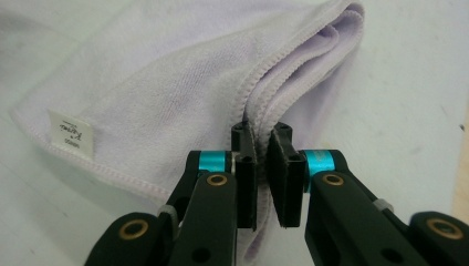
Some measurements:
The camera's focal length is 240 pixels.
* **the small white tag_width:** 0.022 metres
